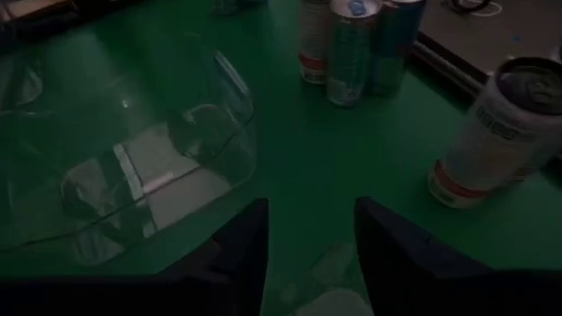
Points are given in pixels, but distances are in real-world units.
Between the spot at 405,181 and the spot at 119,214, what's the distance?
33.1 cm

I want to know how far the spot at 93,249 is from the camera.
33.6 cm

I'm trying to figure out if the spot at 428,43 or the spot at 119,214 is closer to the camera. Which?
The spot at 119,214

How far from the camera would you say the spot at 272,152 is?
38.9 cm

